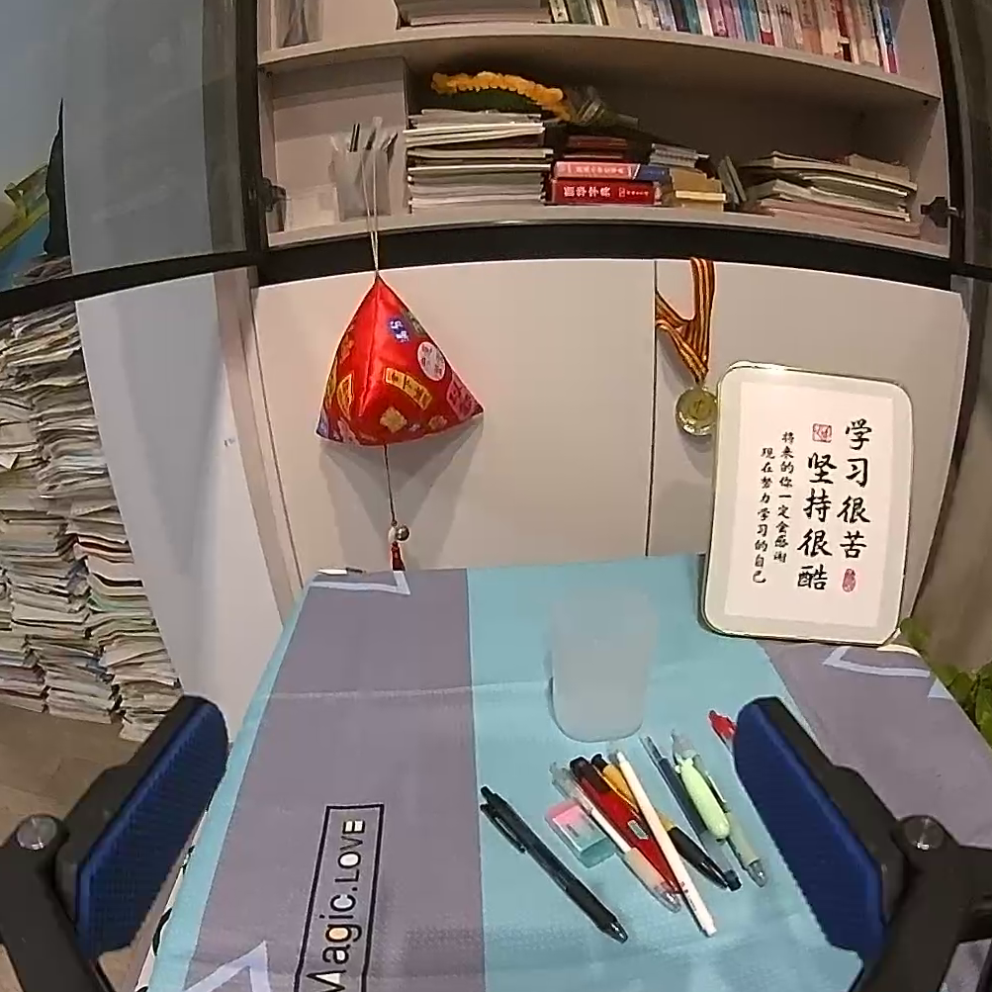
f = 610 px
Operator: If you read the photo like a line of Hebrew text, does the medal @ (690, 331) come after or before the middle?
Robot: Before
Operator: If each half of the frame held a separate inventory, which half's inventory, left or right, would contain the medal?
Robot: Right
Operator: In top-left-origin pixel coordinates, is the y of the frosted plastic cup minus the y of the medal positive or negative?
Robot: Positive
